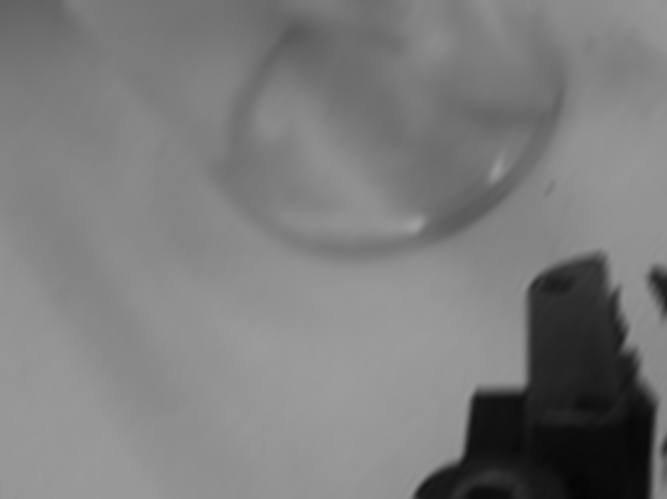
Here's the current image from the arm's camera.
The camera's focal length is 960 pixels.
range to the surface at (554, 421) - 73 mm
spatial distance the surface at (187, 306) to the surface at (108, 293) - 19 mm
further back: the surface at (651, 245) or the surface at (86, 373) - the surface at (86, 373)
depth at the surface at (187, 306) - 208 mm
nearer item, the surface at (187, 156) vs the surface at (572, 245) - the surface at (572, 245)
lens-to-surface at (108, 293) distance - 217 mm
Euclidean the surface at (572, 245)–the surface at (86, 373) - 101 mm
